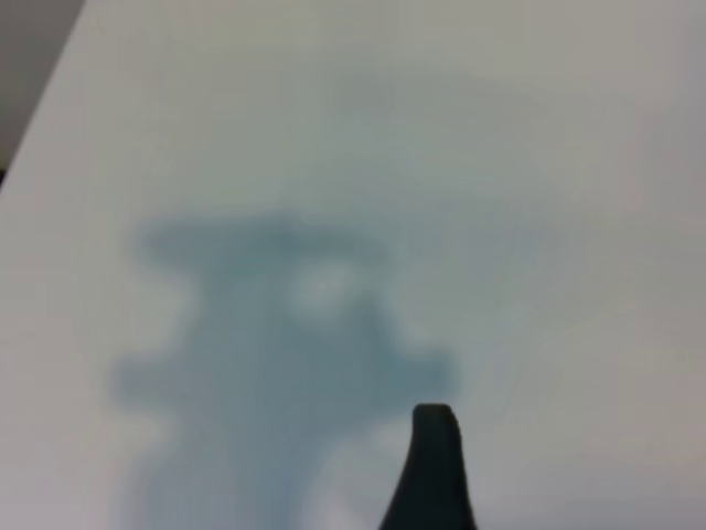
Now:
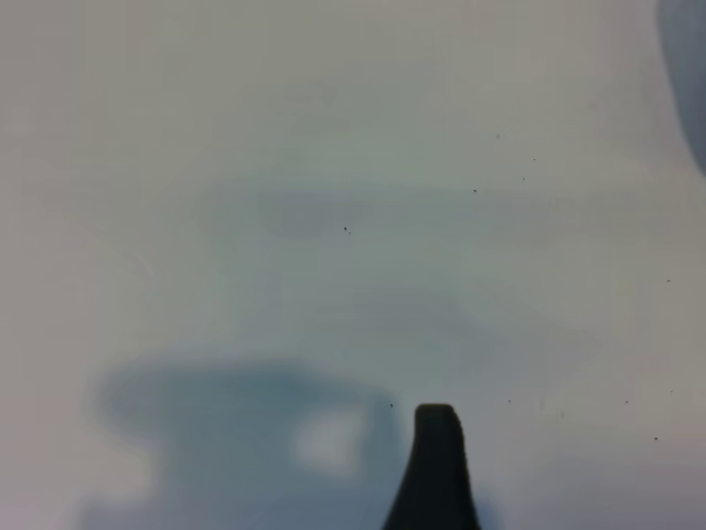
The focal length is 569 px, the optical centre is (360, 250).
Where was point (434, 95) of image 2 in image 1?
[484, 258]
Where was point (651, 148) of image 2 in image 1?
[659, 326]
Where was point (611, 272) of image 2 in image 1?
[607, 427]
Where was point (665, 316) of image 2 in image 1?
[645, 468]
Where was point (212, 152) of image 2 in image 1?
[299, 288]
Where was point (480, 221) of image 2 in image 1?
[507, 371]
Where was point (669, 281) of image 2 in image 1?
[653, 439]
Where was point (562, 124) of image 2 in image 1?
[587, 296]
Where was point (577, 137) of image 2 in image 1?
[598, 309]
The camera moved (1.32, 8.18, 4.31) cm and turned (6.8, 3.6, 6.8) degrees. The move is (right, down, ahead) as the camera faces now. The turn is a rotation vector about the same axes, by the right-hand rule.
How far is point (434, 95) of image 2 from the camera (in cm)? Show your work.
Match in image 1: (484, 258)
Lens distortion: small
Without the rotation = (484, 258) rotated by (-6.8, -3.6, -6.8) degrees = (452, 313)
Disparity in y = 313 - 95 = 218 px
Pixels from centre = 313 - 250 = 63 px
Depth = (focal length * move down - pixels from centre * move ahead) / disparity = (569 * 8.18 - 63 * 4.31) / 218 = (4654.42 - 271.53) / 218 = 4382.89 / 218 = 20.1 cm
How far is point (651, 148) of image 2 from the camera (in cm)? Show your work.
Match in image 1: (659, 326)
Lens distortion: small
Without the rotation = (659, 326) rotated by (-6.8, -3.6, -6.8) degrees = (631, 359)
Disparity in y = 359 - 148 = 211 px
Pixels from centre = 359 - 250 = 109 px
Depth = (focal length * move down - pixels from centre * move ahead) / disparity = (569 * 8.18 - 109 * 4.31) / 211 = (4654.42 - 469.79) / 211 = 4184.63 / 211 = 19.8 cm
